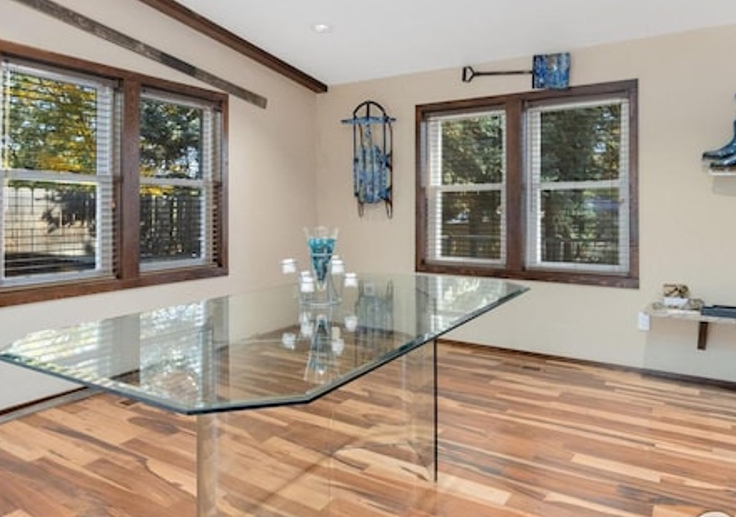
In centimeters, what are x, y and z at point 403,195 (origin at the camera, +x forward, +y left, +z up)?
(468, -30, 55)

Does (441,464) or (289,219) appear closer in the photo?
(441,464)

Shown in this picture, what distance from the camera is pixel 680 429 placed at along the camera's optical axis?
9.37 feet

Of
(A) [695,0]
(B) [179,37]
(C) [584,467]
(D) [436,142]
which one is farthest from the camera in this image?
(D) [436,142]

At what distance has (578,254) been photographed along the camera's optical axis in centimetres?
403

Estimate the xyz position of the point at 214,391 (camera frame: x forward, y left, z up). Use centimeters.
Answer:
(118, 33, -29)

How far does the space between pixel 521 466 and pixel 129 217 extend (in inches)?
110

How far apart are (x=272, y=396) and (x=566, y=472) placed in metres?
1.78

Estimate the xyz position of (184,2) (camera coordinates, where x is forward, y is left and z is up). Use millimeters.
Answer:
(3591, 1253, 1749)

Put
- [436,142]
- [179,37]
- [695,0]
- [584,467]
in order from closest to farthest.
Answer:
[584,467], [695,0], [179,37], [436,142]

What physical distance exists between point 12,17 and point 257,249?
231cm

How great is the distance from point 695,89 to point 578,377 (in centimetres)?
203

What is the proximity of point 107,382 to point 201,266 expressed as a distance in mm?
3038

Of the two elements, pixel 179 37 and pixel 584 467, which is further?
pixel 179 37

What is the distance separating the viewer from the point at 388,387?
3380 mm

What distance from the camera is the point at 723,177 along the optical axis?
11.2 feet

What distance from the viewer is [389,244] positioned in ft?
15.7

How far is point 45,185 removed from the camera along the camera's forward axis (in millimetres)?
3166

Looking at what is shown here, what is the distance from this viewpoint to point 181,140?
3940mm

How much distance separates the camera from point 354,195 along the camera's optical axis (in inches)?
193

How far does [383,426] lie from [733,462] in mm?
1612

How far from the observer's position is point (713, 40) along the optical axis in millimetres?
3405

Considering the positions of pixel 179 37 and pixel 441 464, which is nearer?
pixel 441 464
